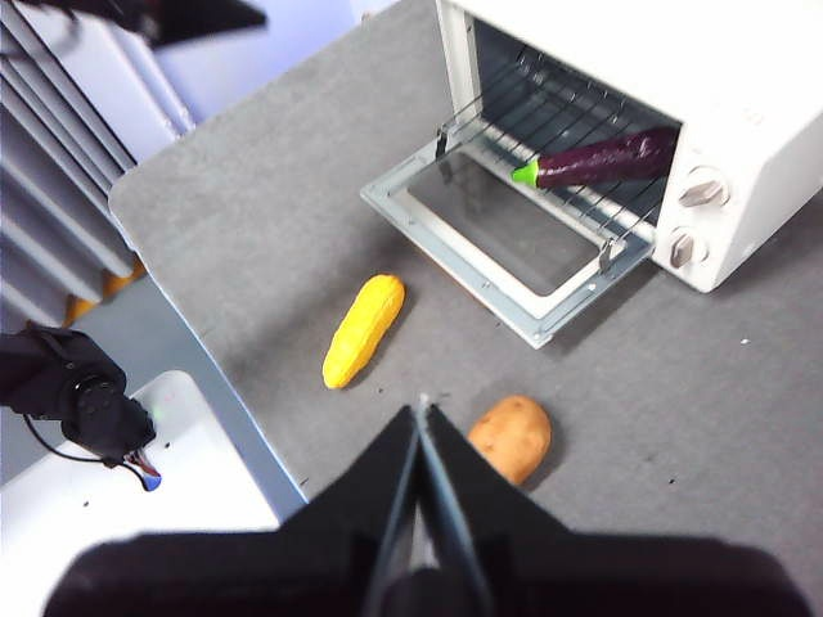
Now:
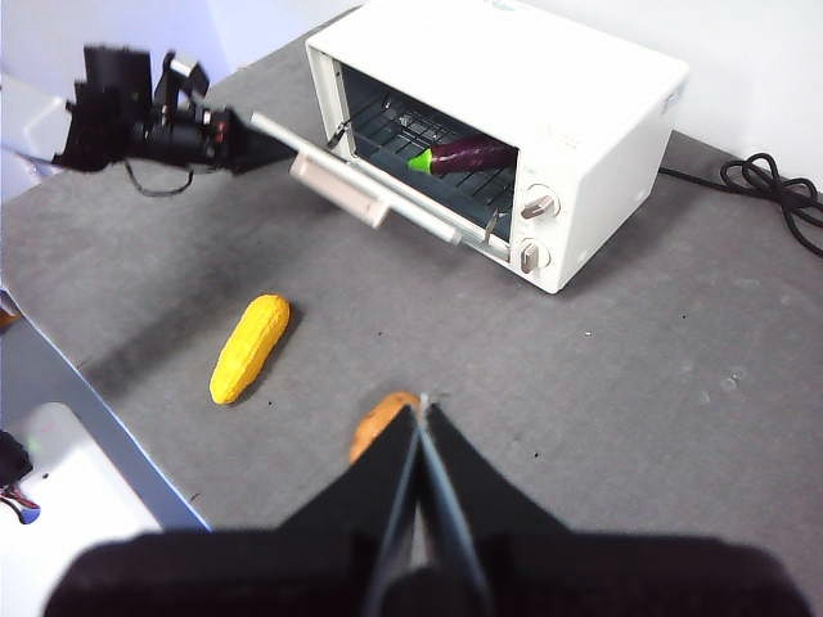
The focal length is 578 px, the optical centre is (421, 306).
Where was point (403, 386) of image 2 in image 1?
[521, 386]
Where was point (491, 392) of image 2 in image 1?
[622, 402]
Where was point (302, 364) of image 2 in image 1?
[415, 351]
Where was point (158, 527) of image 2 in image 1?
[270, 508]
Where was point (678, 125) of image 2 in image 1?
out of view
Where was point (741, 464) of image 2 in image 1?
out of view
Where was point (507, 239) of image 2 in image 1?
[654, 225]
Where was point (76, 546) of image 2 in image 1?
[194, 519]
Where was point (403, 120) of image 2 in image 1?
[538, 76]
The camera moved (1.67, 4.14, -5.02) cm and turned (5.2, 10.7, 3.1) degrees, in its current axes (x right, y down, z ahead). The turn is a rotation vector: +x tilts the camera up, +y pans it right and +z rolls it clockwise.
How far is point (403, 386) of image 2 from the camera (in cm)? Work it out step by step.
Match in image 1: (521, 386)
Lens distortion: small
Corrected for the turn = (521, 386) rotated by (-5.2, -10.7, -3.1) degrees = (418, 436)
Parallax in y = 436 - 386 = 50 px
Pixels from centre = 436 - 306 = 130 px
Depth = (focal length * move down - pixels from centre * move ahead) / parallax = (578 * 4.14 - 130 * (-5.02)) / 50 = (2392.92 - (-652.6)) / 50 = 3045.52 / 50 = 60.9 cm
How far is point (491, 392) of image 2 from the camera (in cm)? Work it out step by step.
Match in image 1: (622, 402)
Lens distortion: small
Corrected for the turn = (622, 402) rotated by (-5.2, -10.7, -3.1) degrees = (516, 443)
Parallax in y = 443 - 392 = 51 px
Pixels from centre = 443 - 306 = 137 px
Depth = (focal length * move down - pixels from centre * move ahead) / parallax = (578 * 4.14 - 137 * (-5.02)) / 51 = (2392.92 - (-687.74)) / 51 = 3080.66 / 51 = 60.4 cm
